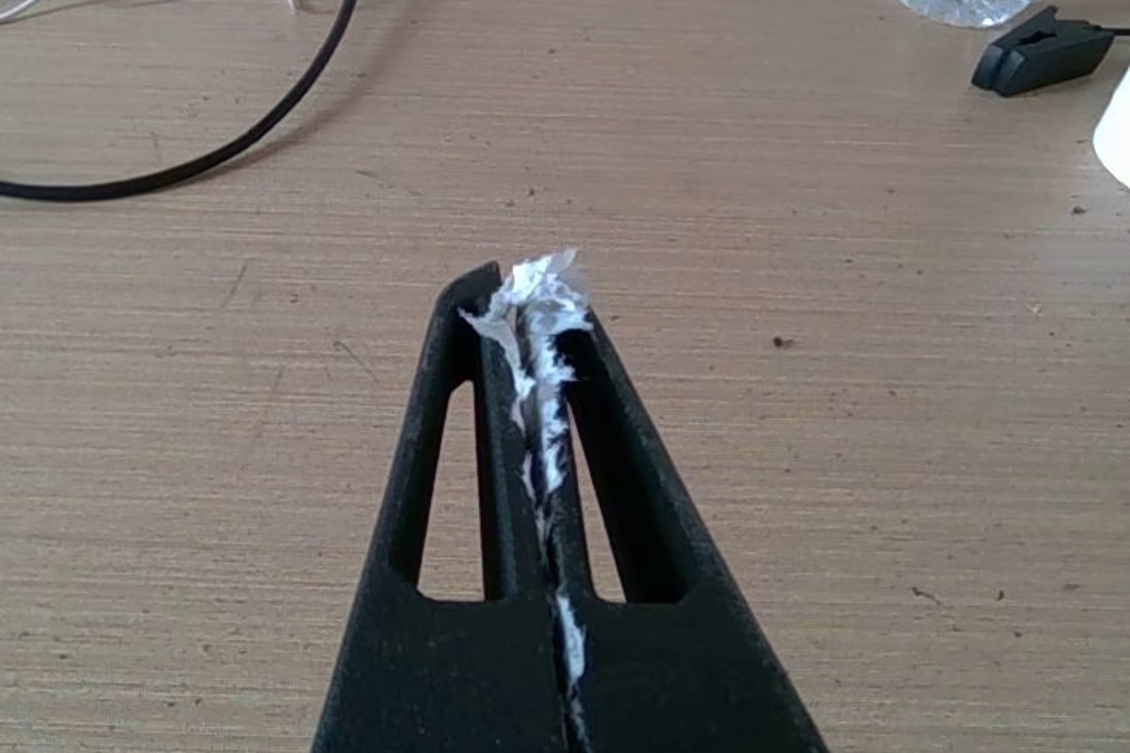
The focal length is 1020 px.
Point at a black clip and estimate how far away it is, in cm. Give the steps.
Pixel: (1043, 50)
Edge pixels: (975, 67), (1114, 30)
Size in pixels = √((1114 - 975)² + (67 - 30)²) = 144 px
Real size ≈ 6.5 cm
Distance from the camera = focal length × real size / size in pixels = 1020 × 6.5 / 144 = 46.0 cm
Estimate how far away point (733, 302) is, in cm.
35.3
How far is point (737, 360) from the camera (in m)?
0.33
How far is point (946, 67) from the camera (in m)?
0.46
